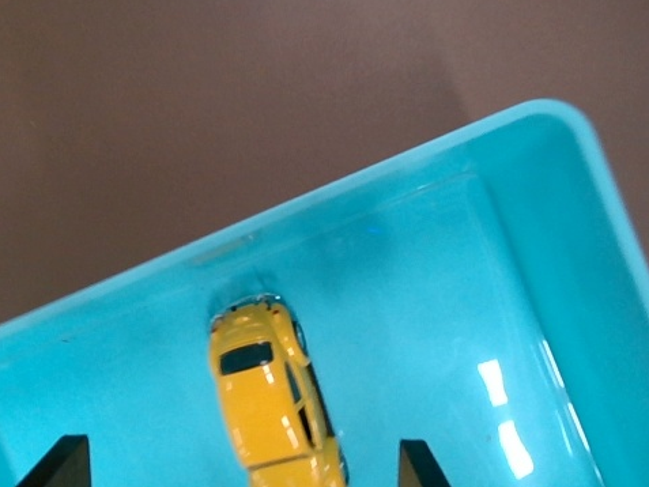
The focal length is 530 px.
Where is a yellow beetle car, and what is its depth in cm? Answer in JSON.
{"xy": [278, 423], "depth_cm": 23.9}
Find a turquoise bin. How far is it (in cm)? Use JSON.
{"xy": [466, 280], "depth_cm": 25.2}
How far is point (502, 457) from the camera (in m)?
0.256
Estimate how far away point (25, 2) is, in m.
0.280
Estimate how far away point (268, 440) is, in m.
0.240
